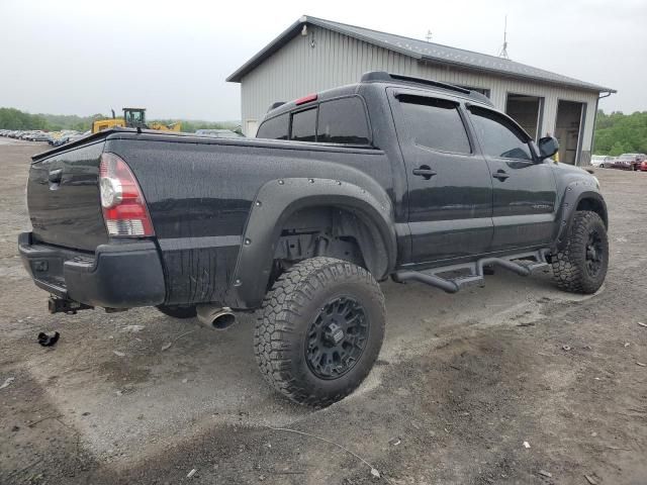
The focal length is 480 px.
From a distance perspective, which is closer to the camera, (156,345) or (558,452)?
(558,452)

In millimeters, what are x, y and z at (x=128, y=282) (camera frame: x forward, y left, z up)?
(2182, 892, -183)

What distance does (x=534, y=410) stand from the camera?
2.72 m

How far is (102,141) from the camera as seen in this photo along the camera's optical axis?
226cm

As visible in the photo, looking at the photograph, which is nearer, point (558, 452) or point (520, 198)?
point (558, 452)

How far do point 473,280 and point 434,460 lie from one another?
1710 mm

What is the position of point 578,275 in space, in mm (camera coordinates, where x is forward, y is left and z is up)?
(4758, -2550, -328)

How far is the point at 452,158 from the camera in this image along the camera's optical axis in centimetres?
356

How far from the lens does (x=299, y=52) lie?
17.2 m

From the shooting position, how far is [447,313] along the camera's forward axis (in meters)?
4.40

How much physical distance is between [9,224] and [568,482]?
30.2 feet

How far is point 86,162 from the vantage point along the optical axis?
7.75 ft

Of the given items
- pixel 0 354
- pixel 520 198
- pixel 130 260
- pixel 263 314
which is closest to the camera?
pixel 130 260

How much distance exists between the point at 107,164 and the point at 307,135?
193 cm

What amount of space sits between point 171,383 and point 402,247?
5.77ft

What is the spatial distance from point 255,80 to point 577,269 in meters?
17.6

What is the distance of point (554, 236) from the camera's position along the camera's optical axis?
4.64 metres

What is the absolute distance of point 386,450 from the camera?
7.66ft

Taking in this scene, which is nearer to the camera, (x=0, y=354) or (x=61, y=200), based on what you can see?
(x=61, y=200)

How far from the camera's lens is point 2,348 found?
11.4 feet

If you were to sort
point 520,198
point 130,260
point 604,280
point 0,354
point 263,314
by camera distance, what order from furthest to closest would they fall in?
point 604,280, point 520,198, point 0,354, point 263,314, point 130,260

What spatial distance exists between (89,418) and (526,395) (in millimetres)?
2522

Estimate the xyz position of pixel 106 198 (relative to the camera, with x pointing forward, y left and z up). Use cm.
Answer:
(221, 101, 20)
